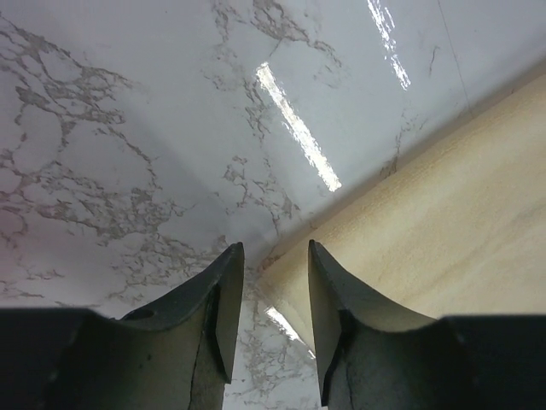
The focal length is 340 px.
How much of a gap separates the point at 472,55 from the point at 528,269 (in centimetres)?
18.3

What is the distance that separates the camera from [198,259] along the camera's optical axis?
155mm

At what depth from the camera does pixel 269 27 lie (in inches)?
5.09

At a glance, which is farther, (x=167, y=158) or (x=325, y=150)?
(x=325, y=150)

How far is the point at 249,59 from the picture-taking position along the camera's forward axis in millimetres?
131

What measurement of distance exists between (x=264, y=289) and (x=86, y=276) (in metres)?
0.083

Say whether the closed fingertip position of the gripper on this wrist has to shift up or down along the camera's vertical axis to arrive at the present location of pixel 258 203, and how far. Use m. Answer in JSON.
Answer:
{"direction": "up", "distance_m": 0.020}

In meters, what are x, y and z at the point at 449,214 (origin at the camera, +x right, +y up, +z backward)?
(0.100, -0.005, -0.194)

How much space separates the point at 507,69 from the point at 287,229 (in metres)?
0.146

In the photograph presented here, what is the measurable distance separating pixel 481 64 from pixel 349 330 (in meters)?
0.171

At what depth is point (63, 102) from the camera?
0.115 metres

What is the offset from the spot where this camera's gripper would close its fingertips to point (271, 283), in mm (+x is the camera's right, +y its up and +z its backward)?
(-2, -21, -25)

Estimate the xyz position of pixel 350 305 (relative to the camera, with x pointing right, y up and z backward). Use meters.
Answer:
(0.018, -0.024, -0.081)

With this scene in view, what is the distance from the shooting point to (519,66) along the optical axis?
0.180m

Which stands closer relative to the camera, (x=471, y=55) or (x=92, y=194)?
(x=92, y=194)

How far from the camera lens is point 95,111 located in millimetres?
119

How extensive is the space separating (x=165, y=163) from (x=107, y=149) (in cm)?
2.2

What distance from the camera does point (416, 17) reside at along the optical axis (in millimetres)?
149

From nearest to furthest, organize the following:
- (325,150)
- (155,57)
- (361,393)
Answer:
(361,393) → (155,57) → (325,150)

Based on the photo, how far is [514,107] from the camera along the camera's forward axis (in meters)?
0.189

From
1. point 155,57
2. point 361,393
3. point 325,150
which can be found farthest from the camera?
point 325,150

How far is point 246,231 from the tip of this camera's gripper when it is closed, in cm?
1.8

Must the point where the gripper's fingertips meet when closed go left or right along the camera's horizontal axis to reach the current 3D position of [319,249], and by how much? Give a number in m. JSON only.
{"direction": "right", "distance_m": 0.018}

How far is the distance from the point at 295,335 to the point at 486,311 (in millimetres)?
163

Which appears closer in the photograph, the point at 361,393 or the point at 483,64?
the point at 361,393

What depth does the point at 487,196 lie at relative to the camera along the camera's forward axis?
0.668ft

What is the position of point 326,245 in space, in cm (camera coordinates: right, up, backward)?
(2.4, -2.0, -16.9)
